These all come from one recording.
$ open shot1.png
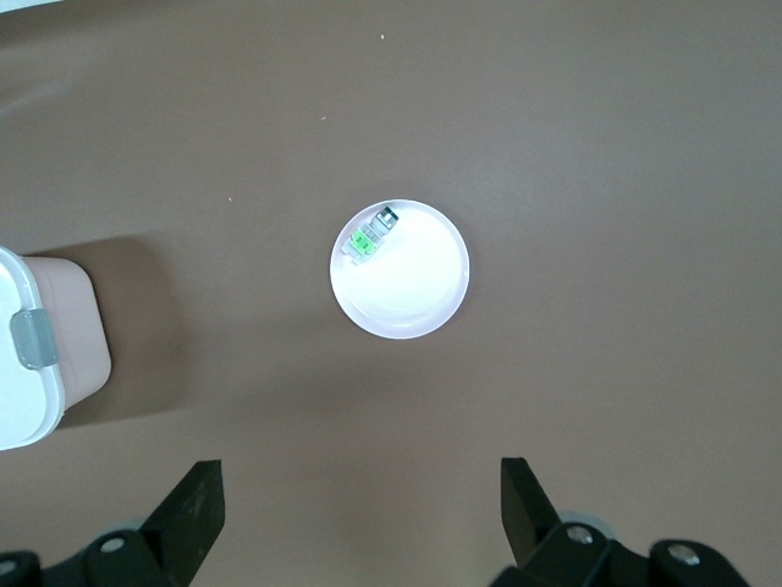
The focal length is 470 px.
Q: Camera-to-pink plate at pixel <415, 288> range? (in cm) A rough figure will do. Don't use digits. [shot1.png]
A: Sixty-four centimetres
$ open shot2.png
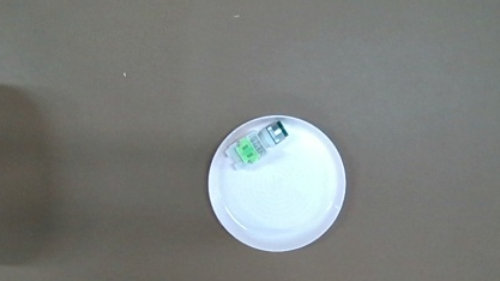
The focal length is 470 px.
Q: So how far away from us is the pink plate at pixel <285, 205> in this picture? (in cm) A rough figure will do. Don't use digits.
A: Sixty-five centimetres
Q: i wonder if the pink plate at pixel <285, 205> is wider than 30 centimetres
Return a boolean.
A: False
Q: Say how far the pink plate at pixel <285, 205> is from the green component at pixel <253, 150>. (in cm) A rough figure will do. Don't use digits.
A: Nine centimetres
